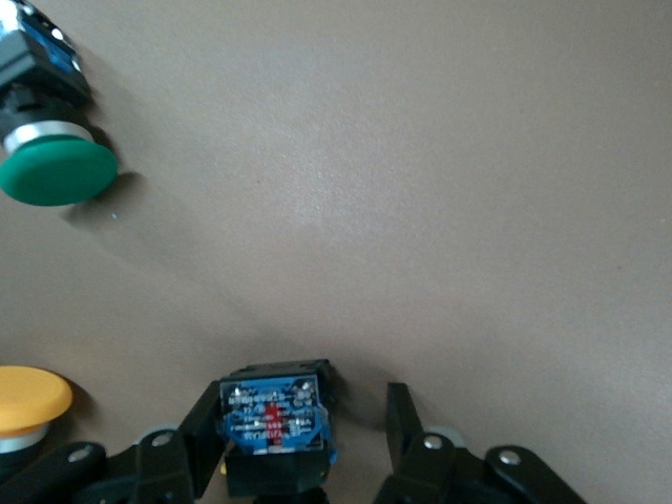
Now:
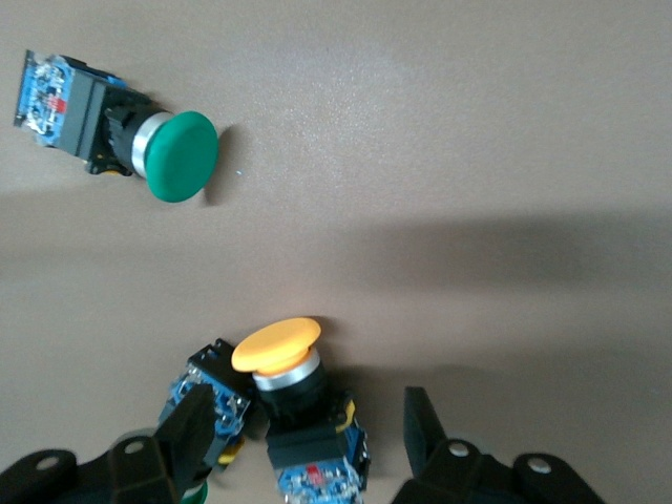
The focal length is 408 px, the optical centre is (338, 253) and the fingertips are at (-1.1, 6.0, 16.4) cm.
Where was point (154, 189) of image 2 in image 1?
[2, 183]
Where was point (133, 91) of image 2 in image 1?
[72, 82]
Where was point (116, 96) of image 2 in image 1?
[42, 77]
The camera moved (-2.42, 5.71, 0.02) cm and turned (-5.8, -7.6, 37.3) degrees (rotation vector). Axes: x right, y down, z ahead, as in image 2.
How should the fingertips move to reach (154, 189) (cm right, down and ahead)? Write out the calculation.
In image 1: (2, 183)
Lens distortion: small
Corrected for the turn = (2, 183) rotated by (5.8, 7.6, -37.3) degrees = (94, 334)
Disparity in y = 334 − 189 = 145 px
Pixels from centre = 334 − 253 = 81 px
Depth = (focal length × move down − pixels from centre × move ahead) ÷ disparity = (408 × 5.71 − 81 × 0.02) ÷ 145 = (2329.68 − 1.62) ÷ 145 = 2328.06 ÷ 145 = 16.1 cm
Right of the camera = (x − centre x) × depth ÷ focal length = (154 − 338) × 16.1 ÷ 408 = -7.3 cm
Down from the camera = (y − centre y) × depth ÷ focal length = (189 − 253) × 16.1 ÷ 408 = -2.5 cm
Offset = (right, down, depth) − fingertips = (-7.3, -2.5, 16.1) − (-1.1, 6.0, 16.4) = (-6.2, -8.5, -0.3) cm
If I closed now, would that point be between the fingertips? no
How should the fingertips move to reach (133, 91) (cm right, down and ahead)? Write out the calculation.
In image 1: (72, 82)
Lens distortion: small
Corrected for the turn = (72, 82) rotated by (5.8, 7.6, -37.3) degrees = (78, 223)
Disparity in y = 223 − 91 = 132 px
Pixels from centre = 223 − 253 = -30 px
Depth = (focal length × move down − pixels from centre × move ahead) ÷ disparity = (408 × 5.71 − (-30) × 0.02) ÷ 132 = (2329.68 − (-0.6)) ÷ 132 = 2330.28 ÷ 132 = 17.7 cm
Right of the camera = (x − centre x) × depth ÷ focal length = (133 − 338) × 17.7 ÷ 408 = -8.9 cm
Down from the camera = (y − centre y) × depth ÷ focal length = (91 − 253) × 17.7 ÷ 408 = -7.0 cm
Offset = (right, down, depth) − fingertips = (-8.9, -7.0, 17.7) − (-1.1, 6.0, 16.4) = (-7.8, -13.0, 1.3) cm
If I closed now, would that point be between the fingertips? no
